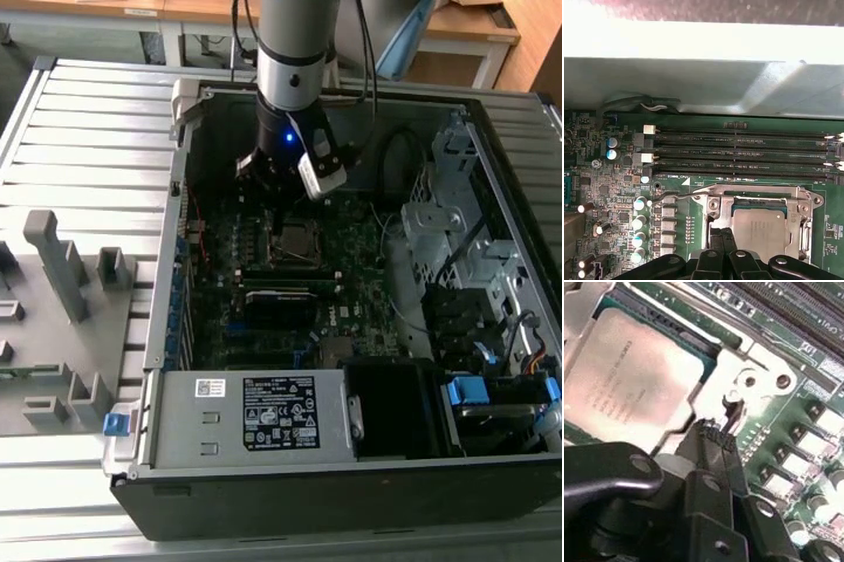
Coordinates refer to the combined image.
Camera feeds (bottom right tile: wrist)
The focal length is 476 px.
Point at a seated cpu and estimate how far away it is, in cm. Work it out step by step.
Location: (630, 372)
Edges: (576, 357), (688, 418)
Size in the image = √((688 - 576)² + (418 - 357)²) = 128 px
True size ≈ 4.3 cm
Depth = focal length × true size / size in the image = 476 × 4.3 / 128 = 16.0 cm
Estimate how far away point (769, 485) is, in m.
0.184
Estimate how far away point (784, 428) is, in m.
0.179
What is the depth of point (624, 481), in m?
0.107
